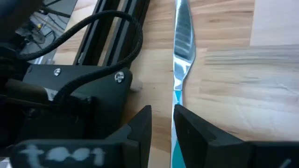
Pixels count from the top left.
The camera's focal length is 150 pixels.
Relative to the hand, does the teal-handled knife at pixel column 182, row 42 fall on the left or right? Right.
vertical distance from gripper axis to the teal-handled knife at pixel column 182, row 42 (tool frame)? 4.5 cm up.
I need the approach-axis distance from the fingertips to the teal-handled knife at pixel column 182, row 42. 4.8 cm.
